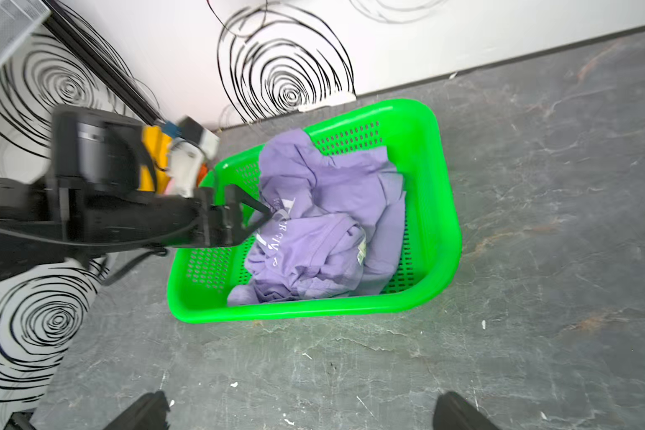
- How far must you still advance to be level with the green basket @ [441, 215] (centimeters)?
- Looks like 19.2 cm.
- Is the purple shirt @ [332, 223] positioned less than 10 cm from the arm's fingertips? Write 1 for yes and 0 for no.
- 0
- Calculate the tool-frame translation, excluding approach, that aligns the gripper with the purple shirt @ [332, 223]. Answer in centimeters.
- Shift 4.0 cm to the right and 5.2 cm down.
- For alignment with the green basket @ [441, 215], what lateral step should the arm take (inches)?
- Best guess: 5.2 in to the right.
